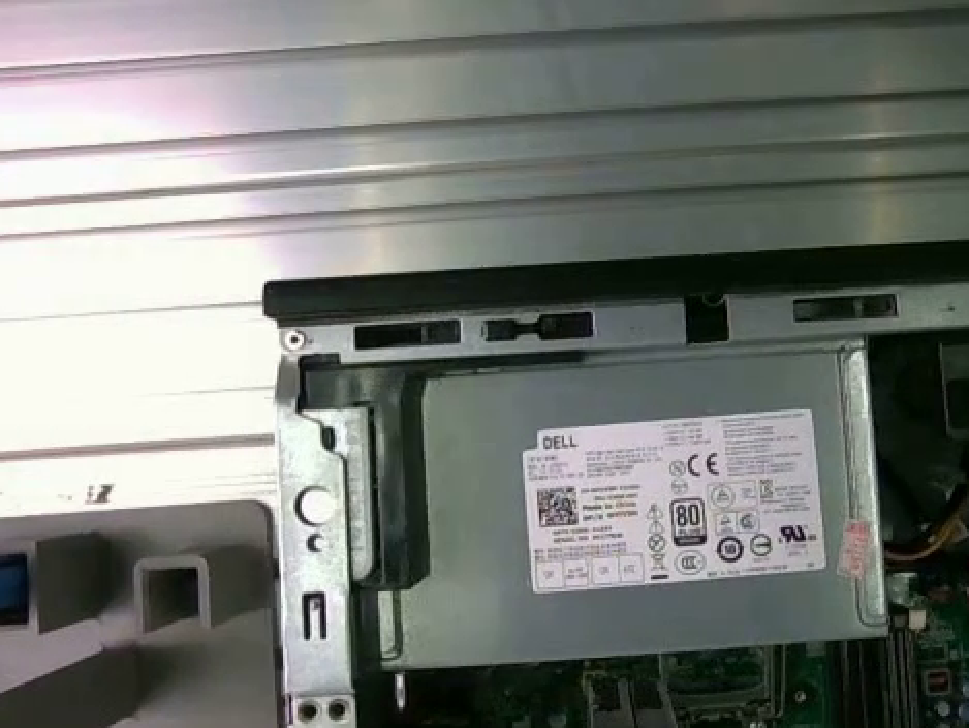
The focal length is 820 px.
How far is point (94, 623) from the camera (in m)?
0.360
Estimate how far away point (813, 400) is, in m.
0.216
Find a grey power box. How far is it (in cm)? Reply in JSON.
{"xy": [612, 487], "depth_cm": 21.5}
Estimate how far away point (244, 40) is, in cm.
38.4
